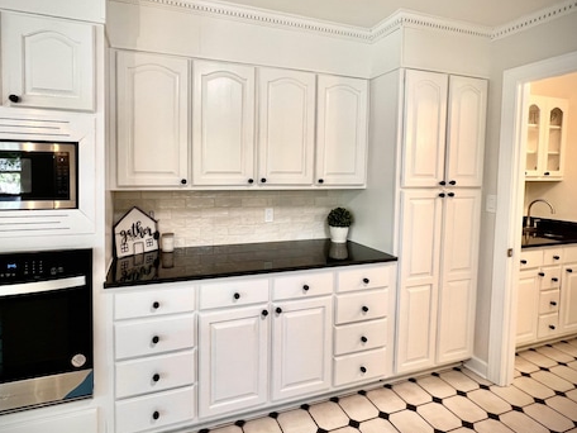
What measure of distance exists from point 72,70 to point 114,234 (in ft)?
3.38

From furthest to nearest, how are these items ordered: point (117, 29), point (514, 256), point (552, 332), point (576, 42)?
point (552, 332) → point (514, 256) → point (576, 42) → point (117, 29)

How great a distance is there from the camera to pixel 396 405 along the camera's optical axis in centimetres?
237

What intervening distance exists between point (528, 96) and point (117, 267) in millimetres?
3031

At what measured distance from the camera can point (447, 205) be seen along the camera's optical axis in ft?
8.28

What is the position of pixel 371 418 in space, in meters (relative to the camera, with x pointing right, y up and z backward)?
(0.50, -1.26, -2.22)

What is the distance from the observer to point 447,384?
8.71 feet

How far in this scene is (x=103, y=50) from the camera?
58.5 inches

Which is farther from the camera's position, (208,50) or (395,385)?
(395,385)

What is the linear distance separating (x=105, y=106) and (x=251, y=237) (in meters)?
1.43

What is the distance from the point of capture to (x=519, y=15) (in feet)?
7.40

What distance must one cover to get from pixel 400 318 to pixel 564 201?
2.58 metres

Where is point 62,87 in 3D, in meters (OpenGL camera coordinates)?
(-1.11, 0.63, -1.41)

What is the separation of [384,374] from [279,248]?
1.14 meters

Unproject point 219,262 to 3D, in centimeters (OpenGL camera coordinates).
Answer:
(-46, -29, -207)

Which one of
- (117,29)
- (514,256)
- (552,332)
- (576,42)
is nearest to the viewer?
(117,29)

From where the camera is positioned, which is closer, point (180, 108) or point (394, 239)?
point (180, 108)

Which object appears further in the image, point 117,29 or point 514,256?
point 514,256

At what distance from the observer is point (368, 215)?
2.62 m

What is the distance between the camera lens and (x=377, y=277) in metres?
2.35

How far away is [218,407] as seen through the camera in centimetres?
194

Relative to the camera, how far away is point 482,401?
248cm

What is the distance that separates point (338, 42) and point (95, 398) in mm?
2719
